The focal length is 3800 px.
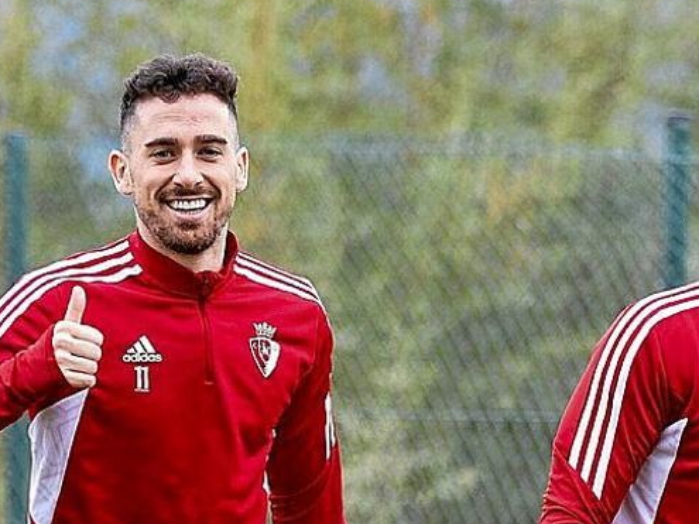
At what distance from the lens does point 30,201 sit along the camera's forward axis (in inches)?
575

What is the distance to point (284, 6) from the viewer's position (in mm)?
18800

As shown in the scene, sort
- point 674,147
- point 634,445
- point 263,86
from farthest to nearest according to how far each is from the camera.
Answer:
1. point 263,86
2. point 674,147
3. point 634,445

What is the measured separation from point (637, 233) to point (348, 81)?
7408 mm

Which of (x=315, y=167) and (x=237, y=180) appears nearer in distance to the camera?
(x=237, y=180)

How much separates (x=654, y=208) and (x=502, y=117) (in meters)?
9.02

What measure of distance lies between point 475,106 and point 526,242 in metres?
8.11

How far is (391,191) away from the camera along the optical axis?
43.4ft

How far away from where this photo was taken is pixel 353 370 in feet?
43.0

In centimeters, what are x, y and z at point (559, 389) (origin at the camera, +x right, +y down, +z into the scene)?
(69, 42, 1249)

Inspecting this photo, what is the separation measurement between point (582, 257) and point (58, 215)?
2.72 m

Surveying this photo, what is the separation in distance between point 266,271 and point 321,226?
4933 mm

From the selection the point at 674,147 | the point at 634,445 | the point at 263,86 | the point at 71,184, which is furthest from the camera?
the point at 263,86

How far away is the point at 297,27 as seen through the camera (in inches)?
774

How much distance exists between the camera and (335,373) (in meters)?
13.2

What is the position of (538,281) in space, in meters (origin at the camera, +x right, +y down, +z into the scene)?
(0.63, 0.07, 12.69)

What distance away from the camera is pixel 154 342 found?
7939 mm

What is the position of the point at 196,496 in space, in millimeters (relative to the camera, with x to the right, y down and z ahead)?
(-314, 483, 7850)

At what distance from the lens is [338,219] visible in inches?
530

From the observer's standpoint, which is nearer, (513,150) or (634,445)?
(634,445)

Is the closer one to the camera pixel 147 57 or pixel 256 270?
pixel 256 270

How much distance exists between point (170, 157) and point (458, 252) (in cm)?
515

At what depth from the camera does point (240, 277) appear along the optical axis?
8.37 m
